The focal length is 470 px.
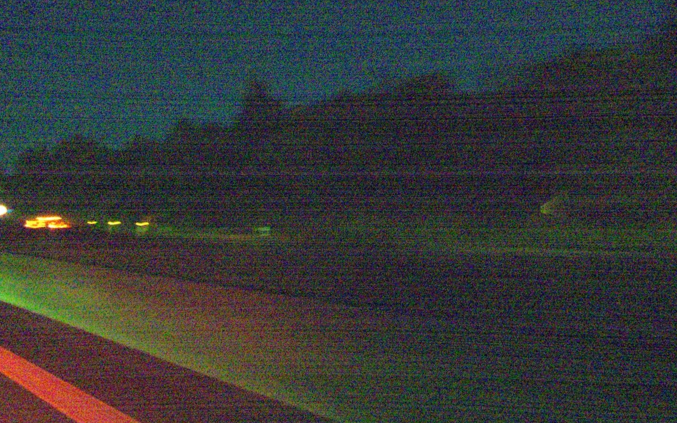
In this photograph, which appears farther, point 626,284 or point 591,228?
point 591,228

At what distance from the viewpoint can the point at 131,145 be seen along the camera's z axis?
65.4m

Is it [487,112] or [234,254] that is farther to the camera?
[487,112]

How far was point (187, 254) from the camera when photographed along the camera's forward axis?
21.4 ft

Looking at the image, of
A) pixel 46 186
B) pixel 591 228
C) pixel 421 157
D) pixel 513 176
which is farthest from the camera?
pixel 46 186

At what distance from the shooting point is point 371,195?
3246 cm

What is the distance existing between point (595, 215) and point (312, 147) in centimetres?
1901

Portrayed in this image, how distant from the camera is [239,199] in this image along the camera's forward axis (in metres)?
37.2

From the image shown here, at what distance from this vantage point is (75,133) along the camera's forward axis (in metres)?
67.2

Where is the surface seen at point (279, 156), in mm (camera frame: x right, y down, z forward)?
(-4713, -4228, 36844)

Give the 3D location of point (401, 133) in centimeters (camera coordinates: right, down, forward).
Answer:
(469, -570, 3582)

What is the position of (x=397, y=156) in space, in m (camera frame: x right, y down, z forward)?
(3.97, -3.66, 32.74)

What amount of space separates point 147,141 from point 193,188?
31.4 meters

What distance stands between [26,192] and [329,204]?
59.7m

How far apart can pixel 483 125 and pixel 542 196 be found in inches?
197

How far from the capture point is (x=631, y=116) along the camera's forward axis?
23.4 meters

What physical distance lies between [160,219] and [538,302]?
44120 mm

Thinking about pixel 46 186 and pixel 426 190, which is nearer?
pixel 426 190

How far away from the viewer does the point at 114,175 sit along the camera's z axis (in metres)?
62.6

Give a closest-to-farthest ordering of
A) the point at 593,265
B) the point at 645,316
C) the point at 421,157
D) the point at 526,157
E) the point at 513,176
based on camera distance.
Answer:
the point at 645,316, the point at 593,265, the point at 513,176, the point at 526,157, the point at 421,157

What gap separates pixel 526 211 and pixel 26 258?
22.9 m

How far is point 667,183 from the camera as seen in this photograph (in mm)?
20101

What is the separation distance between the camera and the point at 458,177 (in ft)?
98.3
